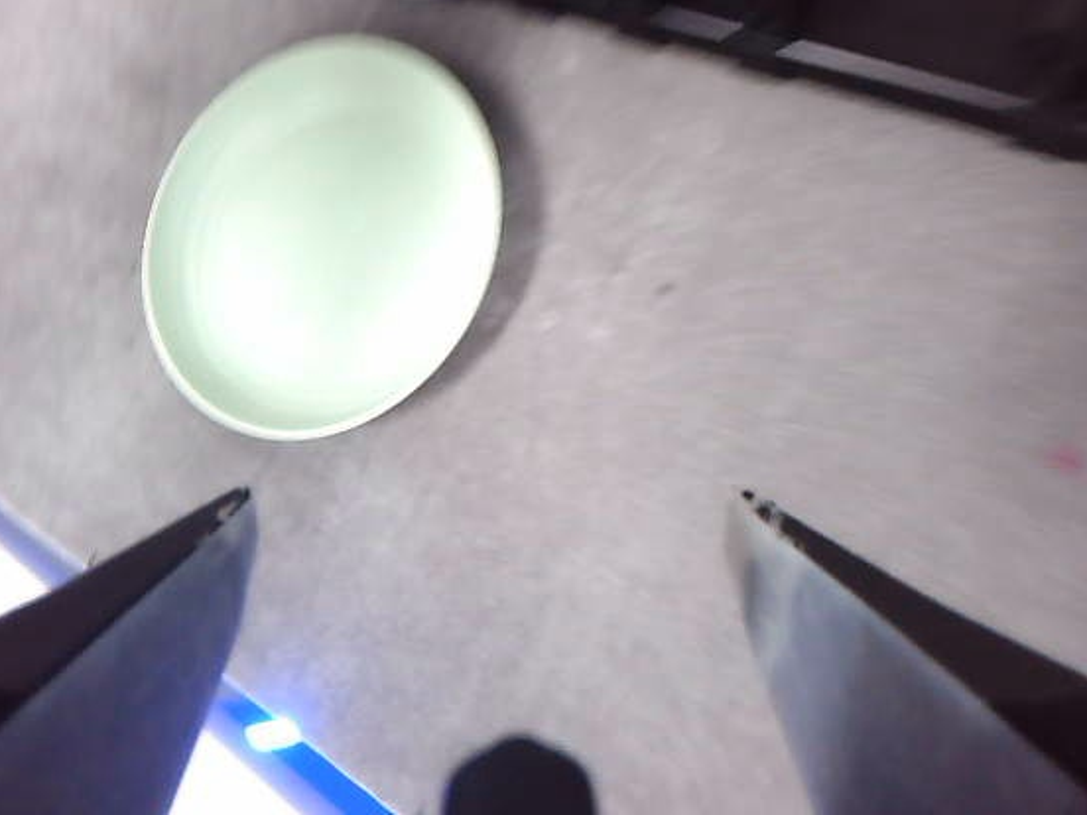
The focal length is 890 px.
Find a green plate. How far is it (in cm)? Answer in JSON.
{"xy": [325, 235], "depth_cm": 45.1}
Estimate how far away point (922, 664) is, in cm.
8.6
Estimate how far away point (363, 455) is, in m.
0.42
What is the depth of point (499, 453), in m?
0.40
